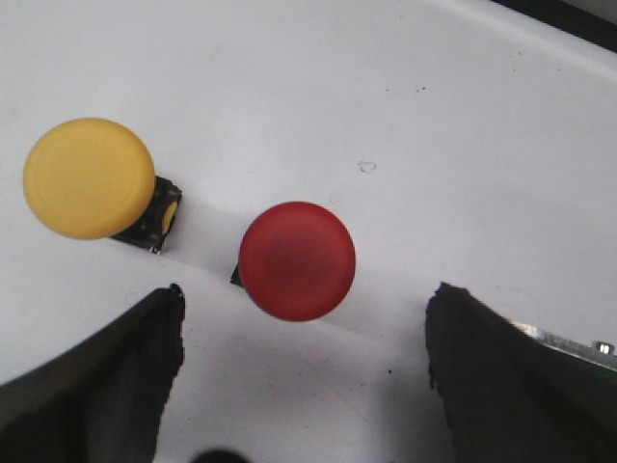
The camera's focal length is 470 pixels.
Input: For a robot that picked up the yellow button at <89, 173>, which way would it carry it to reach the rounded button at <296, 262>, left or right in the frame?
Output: right
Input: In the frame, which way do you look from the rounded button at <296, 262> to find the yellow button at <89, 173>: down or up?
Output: up
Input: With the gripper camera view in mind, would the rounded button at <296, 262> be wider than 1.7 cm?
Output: yes
